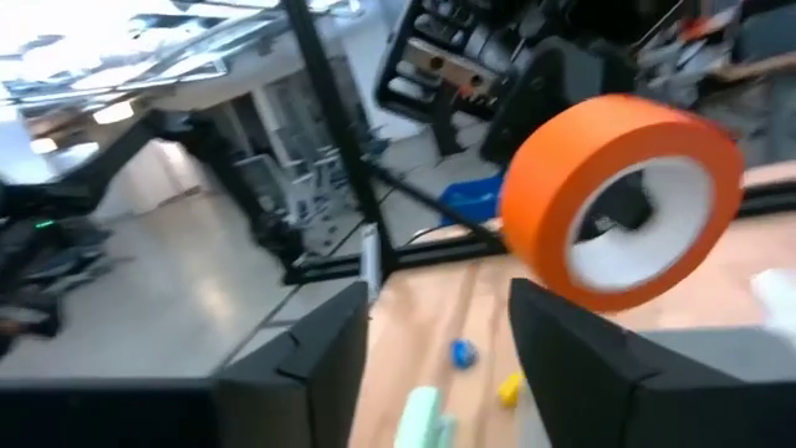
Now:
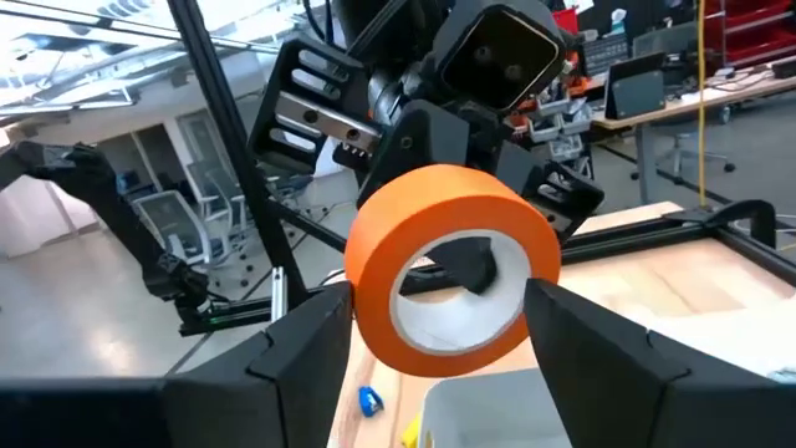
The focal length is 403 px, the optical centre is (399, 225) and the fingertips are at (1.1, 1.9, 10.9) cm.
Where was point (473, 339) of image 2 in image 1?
[634, 277]
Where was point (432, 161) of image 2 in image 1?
[570, 100]
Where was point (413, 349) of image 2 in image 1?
[579, 288]
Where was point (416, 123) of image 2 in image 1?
[549, 63]
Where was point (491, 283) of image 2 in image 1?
[649, 219]
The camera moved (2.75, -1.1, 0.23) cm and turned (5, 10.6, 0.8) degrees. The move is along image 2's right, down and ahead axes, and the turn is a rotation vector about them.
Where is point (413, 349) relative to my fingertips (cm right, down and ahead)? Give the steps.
In image 1: (579, 288)
Lens distortion: small
Without the rotation = (579, 288) rotated by (-5, -10.6, -0.8) degrees = (499, 318)
Parallax in x = 499 - 413 = 86 px
Pixels from centre = 499 - 399 = 100 px
Depth = (focal length * move right - pixels from centre * move ahead) / parallax = (403 * 2.75 - 100 * 0.23) / 86 = (1108.25 - 23) / 86 = 1085.25 / 86 = 12.6 cm
Right of the camera = (x - centre x) * depth / focal length = (413 - 399) * 12.6 / 403 = 0.4 cm
Down from the camera = (y - centre y) * depth / focal length = (349 - 225) * 12.6 / 403 = 3.9 cm
From the fingertips = (right, down, depth) - fingertips = (0.4, 3.9, 12.6) - (1.1, 1.9, 10.9) = (-0.7, 2.0, 1.7) cm
Between the fingers? no
